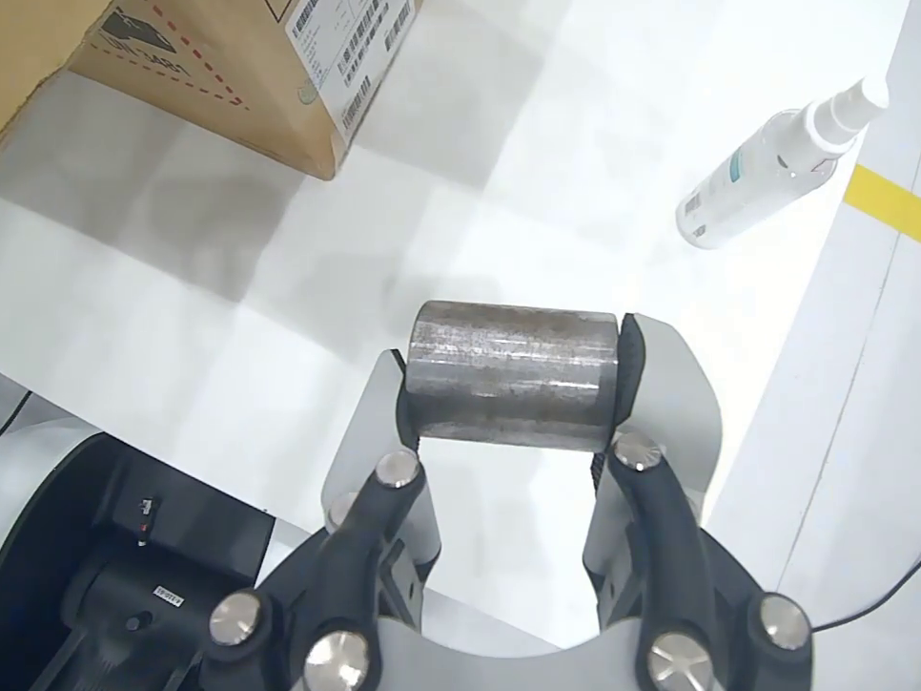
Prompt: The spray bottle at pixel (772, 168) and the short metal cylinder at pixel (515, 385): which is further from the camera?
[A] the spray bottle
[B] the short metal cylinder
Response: A

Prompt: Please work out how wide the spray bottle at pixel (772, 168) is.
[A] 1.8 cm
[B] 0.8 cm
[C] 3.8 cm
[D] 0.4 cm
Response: C

